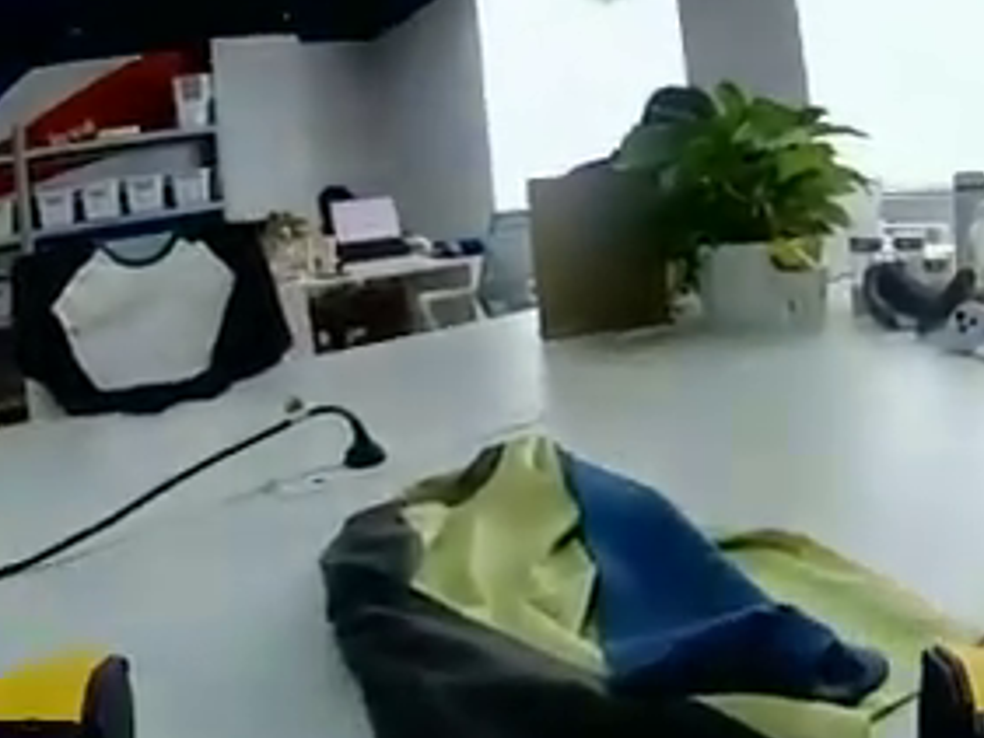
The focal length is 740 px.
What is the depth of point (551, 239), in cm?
114.4
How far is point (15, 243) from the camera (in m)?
3.99
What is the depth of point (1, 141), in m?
4.12
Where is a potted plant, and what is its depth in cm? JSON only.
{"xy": [754, 176], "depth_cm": 98.2}
